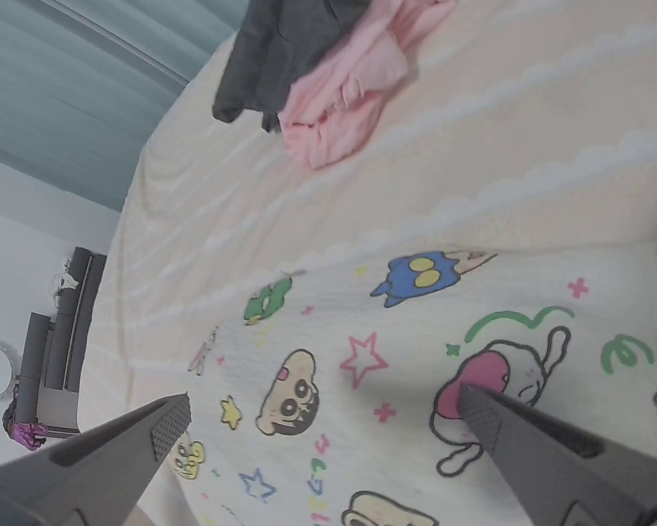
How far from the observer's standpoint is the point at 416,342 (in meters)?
0.109

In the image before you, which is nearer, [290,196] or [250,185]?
[290,196]

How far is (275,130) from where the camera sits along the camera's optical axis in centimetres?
34.3

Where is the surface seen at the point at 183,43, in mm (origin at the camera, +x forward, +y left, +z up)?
(1115, 734, 1119)

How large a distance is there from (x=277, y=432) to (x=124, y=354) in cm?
54.5

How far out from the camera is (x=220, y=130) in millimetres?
500

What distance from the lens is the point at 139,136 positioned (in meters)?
1.585

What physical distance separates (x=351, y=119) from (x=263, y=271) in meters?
0.156

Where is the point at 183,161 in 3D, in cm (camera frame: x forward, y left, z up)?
(61.7, 35.1, 24.6)

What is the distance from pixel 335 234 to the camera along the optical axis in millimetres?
218

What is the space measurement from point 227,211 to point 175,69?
1.487 m

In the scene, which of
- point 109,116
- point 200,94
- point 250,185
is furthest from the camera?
point 109,116

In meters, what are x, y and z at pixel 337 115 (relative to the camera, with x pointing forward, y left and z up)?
(0.220, -0.008, 0.122)

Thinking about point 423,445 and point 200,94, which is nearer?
point 423,445

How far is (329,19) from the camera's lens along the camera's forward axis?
186 millimetres

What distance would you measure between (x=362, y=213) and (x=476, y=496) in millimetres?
178

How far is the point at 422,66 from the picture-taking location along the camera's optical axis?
0.213 meters

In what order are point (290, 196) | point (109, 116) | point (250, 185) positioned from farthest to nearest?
point (109, 116) → point (250, 185) → point (290, 196)

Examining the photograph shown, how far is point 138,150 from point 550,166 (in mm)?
2267

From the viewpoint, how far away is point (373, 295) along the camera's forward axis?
5.47 inches

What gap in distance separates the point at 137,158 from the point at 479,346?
92.18 inches

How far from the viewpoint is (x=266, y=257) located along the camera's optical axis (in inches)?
10.54

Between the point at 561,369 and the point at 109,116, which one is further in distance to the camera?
the point at 109,116
